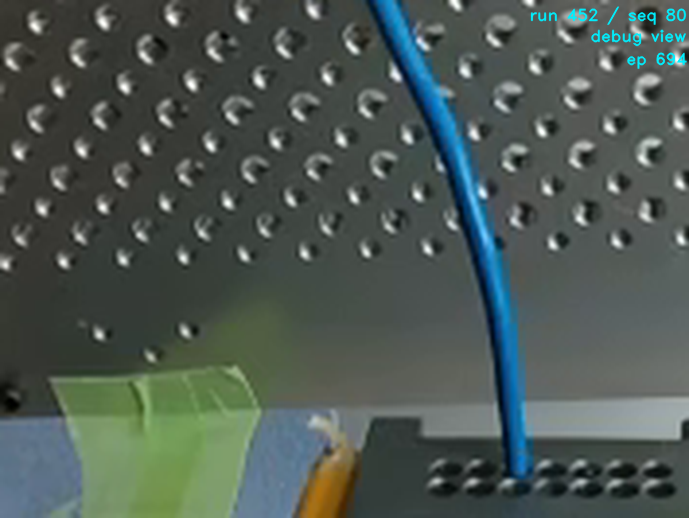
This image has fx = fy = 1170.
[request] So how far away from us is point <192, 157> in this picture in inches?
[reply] approx. 14.7 inches
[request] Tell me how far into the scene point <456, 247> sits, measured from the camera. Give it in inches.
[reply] approx. 14.7 inches
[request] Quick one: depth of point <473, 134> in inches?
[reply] approx. 13.7 inches
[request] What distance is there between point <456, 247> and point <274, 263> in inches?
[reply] approx. 2.4 inches
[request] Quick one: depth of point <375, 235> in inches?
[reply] approx. 14.8 inches
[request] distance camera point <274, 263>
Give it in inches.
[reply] approx. 15.3 inches
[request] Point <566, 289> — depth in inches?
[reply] approx. 14.7 inches
